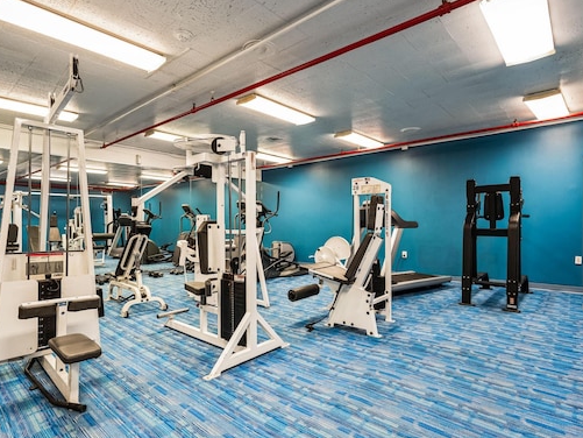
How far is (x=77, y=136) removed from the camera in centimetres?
288

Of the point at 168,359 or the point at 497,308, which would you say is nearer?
the point at 168,359

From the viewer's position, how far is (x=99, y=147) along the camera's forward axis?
734 cm

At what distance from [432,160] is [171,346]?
626 centimetres

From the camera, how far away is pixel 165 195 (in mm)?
11590

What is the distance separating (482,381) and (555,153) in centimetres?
502

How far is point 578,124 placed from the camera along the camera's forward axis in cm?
579

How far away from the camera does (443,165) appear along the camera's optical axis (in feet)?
23.6

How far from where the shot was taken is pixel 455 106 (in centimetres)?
533

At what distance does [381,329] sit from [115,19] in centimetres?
408

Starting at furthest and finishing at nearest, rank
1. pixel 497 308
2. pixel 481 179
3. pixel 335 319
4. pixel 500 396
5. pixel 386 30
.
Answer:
pixel 481 179 > pixel 497 308 > pixel 335 319 > pixel 386 30 > pixel 500 396

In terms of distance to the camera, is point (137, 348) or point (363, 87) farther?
point (363, 87)

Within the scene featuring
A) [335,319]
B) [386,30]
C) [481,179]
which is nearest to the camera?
[386,30]

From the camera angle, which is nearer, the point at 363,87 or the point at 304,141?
the point at 363,87

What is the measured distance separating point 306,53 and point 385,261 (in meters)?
2.72

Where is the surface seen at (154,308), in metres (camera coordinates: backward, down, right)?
(-4.91, 1.29, -1.99)

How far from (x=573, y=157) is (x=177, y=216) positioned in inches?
396

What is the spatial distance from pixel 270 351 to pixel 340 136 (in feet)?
15.7

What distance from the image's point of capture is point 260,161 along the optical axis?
994 cm

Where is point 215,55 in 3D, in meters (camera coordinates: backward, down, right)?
(-3.66, -1.72, -0.80)

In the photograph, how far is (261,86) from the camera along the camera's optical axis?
14.3 feet

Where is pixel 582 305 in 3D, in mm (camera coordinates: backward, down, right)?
(-4973, 1234, 4114)

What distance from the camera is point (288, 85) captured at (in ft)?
14.5
